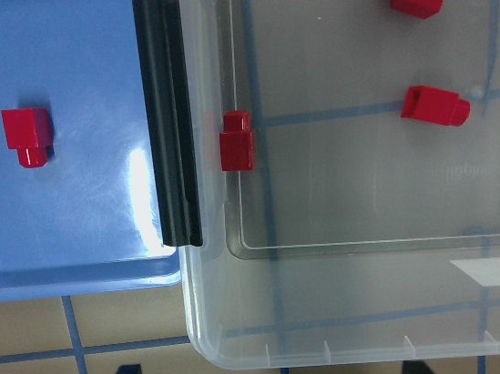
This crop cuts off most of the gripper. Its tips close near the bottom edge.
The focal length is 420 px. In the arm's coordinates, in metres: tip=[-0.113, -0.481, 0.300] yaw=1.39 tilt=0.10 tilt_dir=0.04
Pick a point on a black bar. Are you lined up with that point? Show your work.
Black bar: pixel (158, 20)
Where the gripper would land: (243, 214)
Gap right in the picture ~ -0.053 m
Gap up in the picture ~ 0.152 m
Picture right, in the arm's axes = (cos(yaw), sin(yaw)) = (cos(1.39), sin(1.39)) = (0.180, 0.984)
Picture up, in the arm's axes = (-sin(yaw), cos(yaw)) = (-0.984, 0.180)
Move = gap right * picture right + gap up * picture up = -0.053 * (0.180, 0.984) + 0.152 * (-0.984, 0.180) = (-0.159, -0.025) m
Goal = tip + move = (-0.113, -0.481) + (-0.159, -0.025) = (-0.272, -0.506) m
Length of the move = sqrt((-0.159)**2 + (-0.025)**2) = 0.161 m
Lined up (within 0.02 m)? 0.161 >= 0.02, so no
